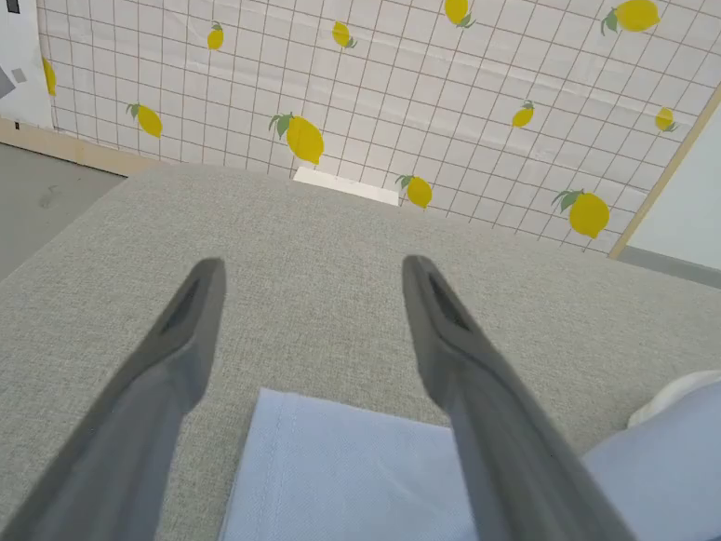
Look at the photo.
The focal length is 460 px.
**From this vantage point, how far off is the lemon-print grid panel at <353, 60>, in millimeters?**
777

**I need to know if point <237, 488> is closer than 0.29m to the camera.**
yes

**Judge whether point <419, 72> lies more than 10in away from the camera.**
yes

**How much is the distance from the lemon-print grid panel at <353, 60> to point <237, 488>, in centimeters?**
74.2

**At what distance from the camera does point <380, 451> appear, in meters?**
0.224

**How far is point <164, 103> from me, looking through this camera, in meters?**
0.838

